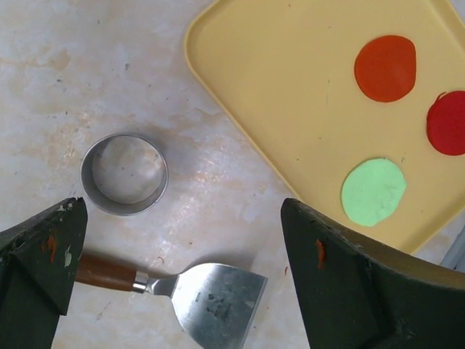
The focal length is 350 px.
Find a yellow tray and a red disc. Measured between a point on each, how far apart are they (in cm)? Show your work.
Yellow tray: at (276, 39), depth ~ 31.7 cm
Red disc: at (458, 111), depth ~ 34.1 cm
Difference in the image plane ~ 19.8 cm
Depth difference = 34.1 - 31.7 = 2.4 cm
Straight-line distance = sqrt(difference in the image plane**2 + depth difference**2) = sqrt(19.8**2 + 2.4**2) = 19.9 cm
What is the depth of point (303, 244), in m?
0.120
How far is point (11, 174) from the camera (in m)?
0.309
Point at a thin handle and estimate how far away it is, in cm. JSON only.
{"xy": [100, 273], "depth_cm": 30.7}
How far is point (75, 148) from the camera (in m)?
0.311
